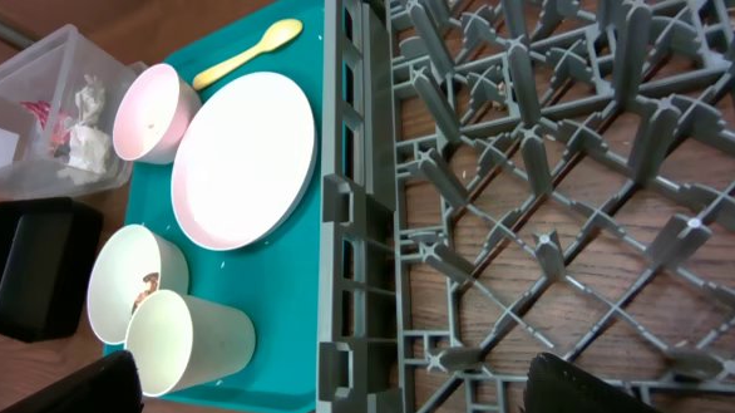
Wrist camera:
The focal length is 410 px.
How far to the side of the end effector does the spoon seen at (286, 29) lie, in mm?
Left by 51 mm.
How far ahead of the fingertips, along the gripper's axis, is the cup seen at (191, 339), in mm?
157 mm.
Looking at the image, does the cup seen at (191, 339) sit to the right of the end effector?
No.
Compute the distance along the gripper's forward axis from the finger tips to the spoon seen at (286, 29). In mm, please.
411 mm.
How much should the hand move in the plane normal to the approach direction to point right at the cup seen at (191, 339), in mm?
Left by 101 mm, then down by 124 mm.
